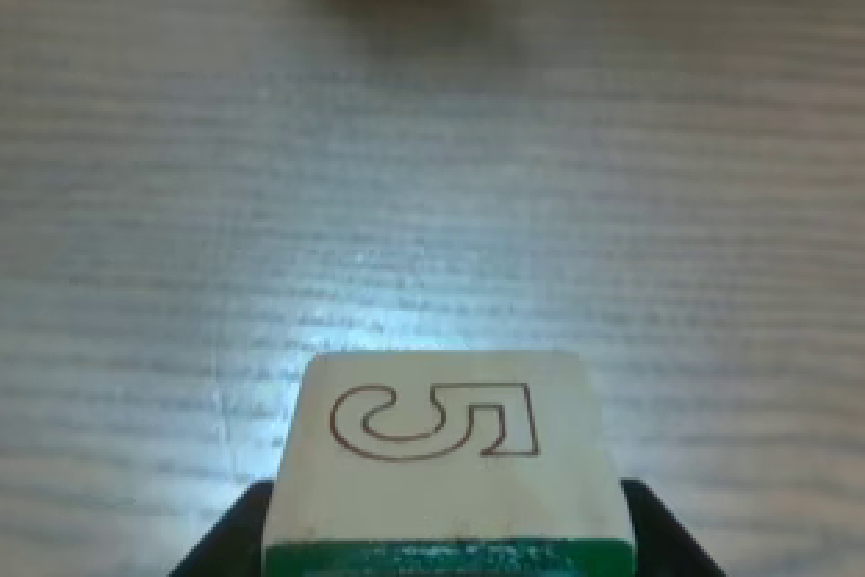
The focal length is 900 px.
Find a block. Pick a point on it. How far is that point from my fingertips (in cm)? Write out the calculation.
Where the fingertips would meet: at (421, 536), depth ~ 9.5 cm
Block: at (444, 525), depth ~ 7.1 cm
Ahead = object depth - fingertip depth = 7.1 - 9.5 = -2.4 cm
Right of the fingertips ~ 0.2 cm
Down from the fingertips ~ -0.9 cm
Distance = sqrt(ahead**2 + right**2 + down**2) = sqrt((-2.4)**2 + 0.2**2 + (-0.9)**2) = 2.6 cm
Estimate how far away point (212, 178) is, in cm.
17.4
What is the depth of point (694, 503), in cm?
19.8
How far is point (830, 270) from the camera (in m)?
0.185
